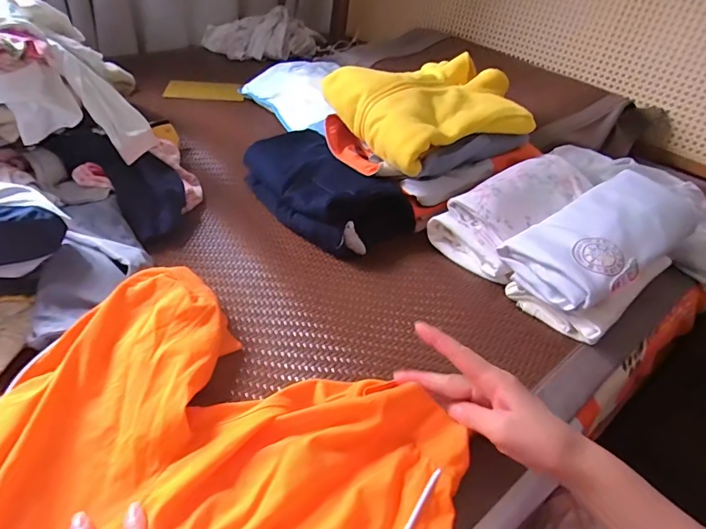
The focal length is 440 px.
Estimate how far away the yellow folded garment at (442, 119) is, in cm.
69.0
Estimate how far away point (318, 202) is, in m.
0.640
